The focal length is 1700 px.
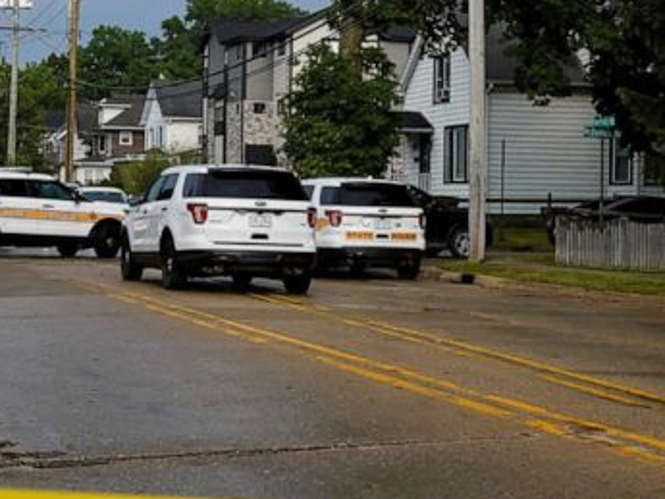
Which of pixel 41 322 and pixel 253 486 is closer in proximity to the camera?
pixel 253 486

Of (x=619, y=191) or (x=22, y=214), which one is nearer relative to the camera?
(x=22, y=214)

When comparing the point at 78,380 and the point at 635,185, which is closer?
the point at 78,380

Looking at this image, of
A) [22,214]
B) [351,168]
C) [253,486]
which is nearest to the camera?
[253,486]

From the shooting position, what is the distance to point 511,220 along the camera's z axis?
175 feet

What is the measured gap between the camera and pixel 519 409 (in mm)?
11059

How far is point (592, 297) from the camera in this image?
25900 millimetres

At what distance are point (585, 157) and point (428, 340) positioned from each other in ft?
138

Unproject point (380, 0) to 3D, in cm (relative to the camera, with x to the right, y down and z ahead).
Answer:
(138, -714, 4937)

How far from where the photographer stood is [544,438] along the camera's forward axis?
31.9ft

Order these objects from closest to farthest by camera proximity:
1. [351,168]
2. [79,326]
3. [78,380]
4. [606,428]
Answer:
[606,428] < [78,380] < [79,326] < [351,168]

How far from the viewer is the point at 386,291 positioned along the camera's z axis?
25720 mm

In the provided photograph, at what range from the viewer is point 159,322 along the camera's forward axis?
58.9 ft

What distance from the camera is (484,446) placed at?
941 centimetres

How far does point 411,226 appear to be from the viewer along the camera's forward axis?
29892 millimetres

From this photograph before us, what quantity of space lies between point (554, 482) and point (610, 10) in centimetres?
4335

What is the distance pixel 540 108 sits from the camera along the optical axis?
5691cm

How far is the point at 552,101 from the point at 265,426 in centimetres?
4828

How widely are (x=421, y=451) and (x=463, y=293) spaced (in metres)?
16.7

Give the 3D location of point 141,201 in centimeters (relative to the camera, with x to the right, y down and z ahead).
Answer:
(-299, -75, 2670)

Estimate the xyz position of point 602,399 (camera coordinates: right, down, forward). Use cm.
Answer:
(185, 103, 1170)

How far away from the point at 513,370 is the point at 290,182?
10.8 meters

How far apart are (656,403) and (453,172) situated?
4789 cm
